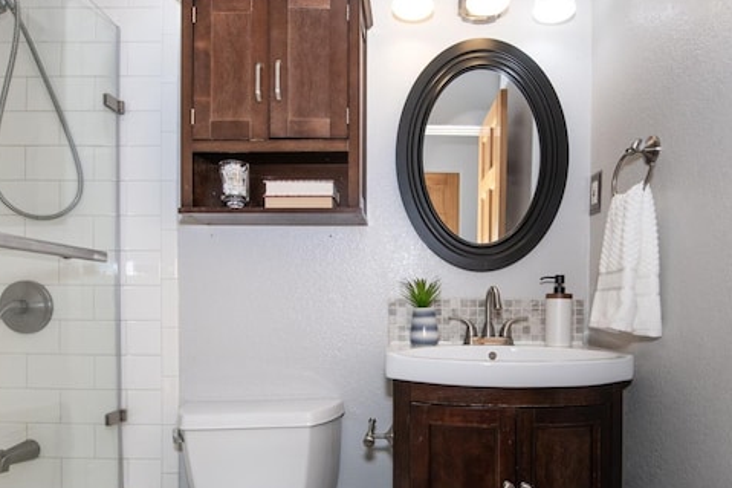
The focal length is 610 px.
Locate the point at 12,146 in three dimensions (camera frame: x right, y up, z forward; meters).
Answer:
(-0.94, 0.26, 1.60)

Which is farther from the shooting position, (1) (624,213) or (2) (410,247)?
(2) (410,247)

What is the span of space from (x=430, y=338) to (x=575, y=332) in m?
0.50

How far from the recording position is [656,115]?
1.58 meters

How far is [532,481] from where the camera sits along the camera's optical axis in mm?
1527

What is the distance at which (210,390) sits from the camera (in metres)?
2.00

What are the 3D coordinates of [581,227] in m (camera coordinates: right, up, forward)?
(0.70, 0.06, 2.03)

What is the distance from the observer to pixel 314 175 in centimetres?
202

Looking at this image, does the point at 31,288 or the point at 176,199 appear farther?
the point at 176,199

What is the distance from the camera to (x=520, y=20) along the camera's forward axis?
2.04 m

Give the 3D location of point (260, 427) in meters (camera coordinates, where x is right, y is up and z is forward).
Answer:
(-0.30, -0.52, 1.73)

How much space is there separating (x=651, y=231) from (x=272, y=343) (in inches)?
46.2

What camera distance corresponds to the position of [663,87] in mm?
1533

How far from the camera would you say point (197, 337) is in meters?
2.01

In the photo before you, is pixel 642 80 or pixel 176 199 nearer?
pixel 642 80

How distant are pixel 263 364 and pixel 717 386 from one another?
1.28 m

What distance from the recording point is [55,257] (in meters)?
1.72

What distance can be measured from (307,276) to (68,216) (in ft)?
2.48

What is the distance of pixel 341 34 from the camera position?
5.73 feet

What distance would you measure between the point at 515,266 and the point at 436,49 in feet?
2.51

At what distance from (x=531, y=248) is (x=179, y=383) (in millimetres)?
1237
